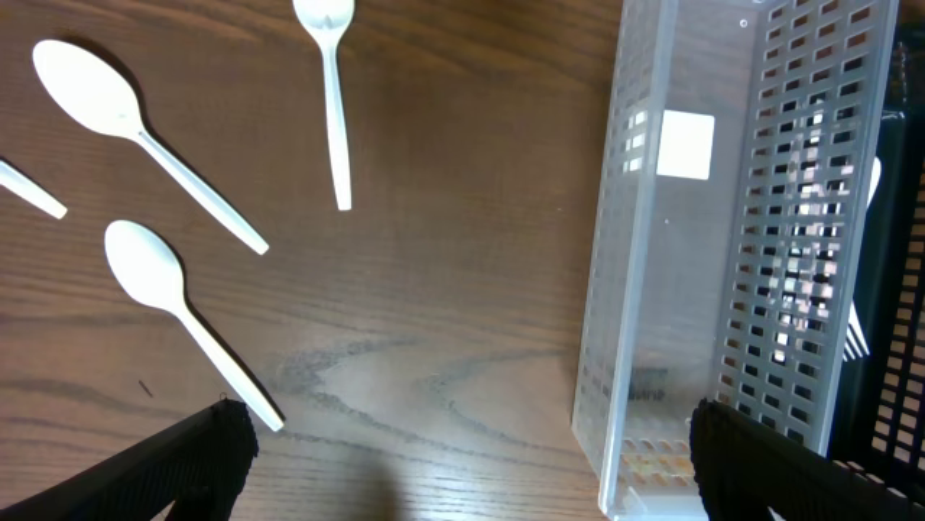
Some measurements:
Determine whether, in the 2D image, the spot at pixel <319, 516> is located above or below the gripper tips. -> Below.
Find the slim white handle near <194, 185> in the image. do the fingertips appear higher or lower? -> Lower.
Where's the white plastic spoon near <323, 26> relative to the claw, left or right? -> Left.
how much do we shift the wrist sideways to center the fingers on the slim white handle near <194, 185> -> Left by 17.2 centimeters.
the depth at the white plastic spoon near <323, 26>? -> About 29.6 centimeters.
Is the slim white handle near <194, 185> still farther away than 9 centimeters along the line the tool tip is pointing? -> Yep.
